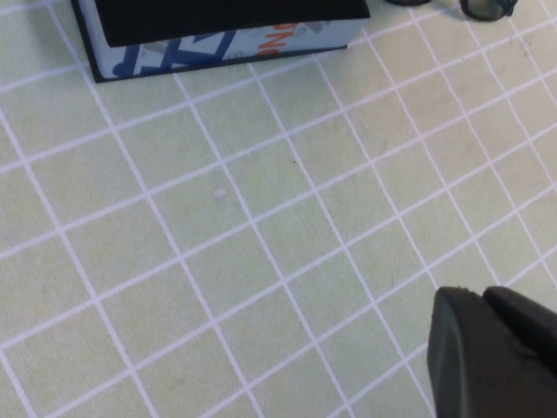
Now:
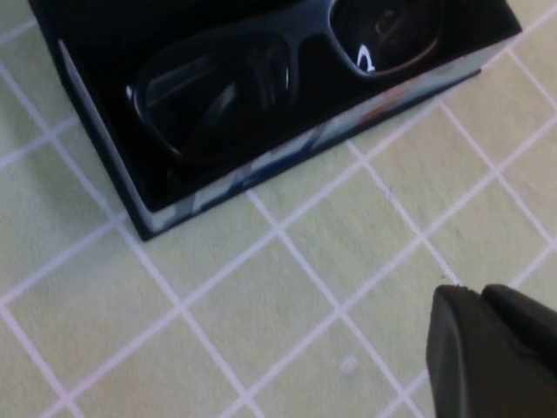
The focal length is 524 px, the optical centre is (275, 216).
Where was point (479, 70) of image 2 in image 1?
[345, 46]
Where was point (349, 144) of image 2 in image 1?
[249, 66]
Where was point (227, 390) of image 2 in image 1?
[134, 187]
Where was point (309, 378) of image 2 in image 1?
[191, 195]
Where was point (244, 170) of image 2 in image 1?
[175, 46]
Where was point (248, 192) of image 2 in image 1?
[174, 74]
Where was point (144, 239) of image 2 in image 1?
[96, 81]
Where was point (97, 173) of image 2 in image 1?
[74, 33]
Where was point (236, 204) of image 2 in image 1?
[165, 79]
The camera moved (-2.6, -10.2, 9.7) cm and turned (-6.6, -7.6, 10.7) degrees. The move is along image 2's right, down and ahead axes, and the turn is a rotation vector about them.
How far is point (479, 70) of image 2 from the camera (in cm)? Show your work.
Same point in image 1: (345, 46)
Lens distortion: small
Corrected for the turn = (345, 46) rotated by (6.6, 7.6, -10.7) degrees = (381, -46)
Parallax in y = -46 - 70 = -116 px
Pixels from centre = -46 - 216 = -262 px
Depth = (focal length * move down - pixels from centre * move ahead) / parallax = (524 * (-10.2) - (-262) * 9.7) / (-116) = (-5344.8 - (-2541.4)) / (-116) = -2803.4 / (-116) = 24.2 cm
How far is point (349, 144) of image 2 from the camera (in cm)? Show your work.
Same point in image 1: (249, 66)
Lens distortion: small
Corrected for the turn = (249, 66) rotated by (6.6, 7.6, -10.7) degrees = (284, 0)
Parallax in y = 0 - 144 = -144 px
Pixels from centre = 0 - 216 = -216 px
Depth = (focal length * move down - pixels from centre * move ahead) / parallax = (524 * (-10.2) - (-216) * 9.7) / (-144) = (-5344.8 - (-2095.2)) / (-144) = -3249.6 / (-144) = 22.6 cm
